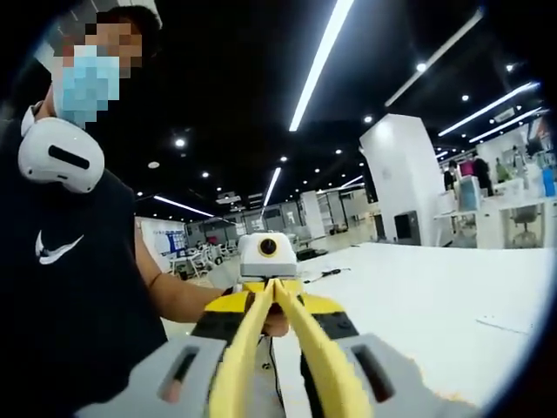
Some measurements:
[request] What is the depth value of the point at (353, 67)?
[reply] The depth is 60.9 inches.
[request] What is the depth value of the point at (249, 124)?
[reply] The depth is 100.5 inches.
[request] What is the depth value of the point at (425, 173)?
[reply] The depth is 87.6 inches.
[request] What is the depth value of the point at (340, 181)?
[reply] The depth is 203.9 inches.
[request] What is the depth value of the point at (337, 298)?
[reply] The depth is 31.1 inches.
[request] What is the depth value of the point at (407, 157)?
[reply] The depth is 88.1 inches.
